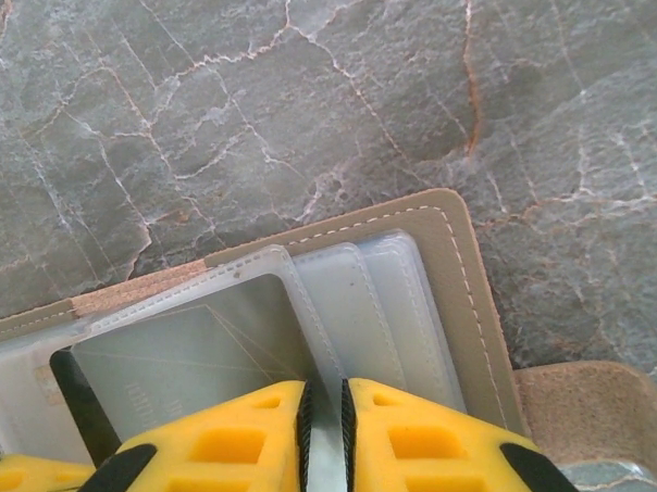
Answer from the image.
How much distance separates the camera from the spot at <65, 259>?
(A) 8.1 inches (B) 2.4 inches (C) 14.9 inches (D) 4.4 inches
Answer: D
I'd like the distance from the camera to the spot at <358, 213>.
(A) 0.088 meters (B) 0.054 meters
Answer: A
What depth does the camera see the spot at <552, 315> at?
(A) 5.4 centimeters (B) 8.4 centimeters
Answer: B
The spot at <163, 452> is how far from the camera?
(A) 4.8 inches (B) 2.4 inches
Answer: B
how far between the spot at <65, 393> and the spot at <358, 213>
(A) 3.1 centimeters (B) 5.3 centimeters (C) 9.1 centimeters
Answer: C
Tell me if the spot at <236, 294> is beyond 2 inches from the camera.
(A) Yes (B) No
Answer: A
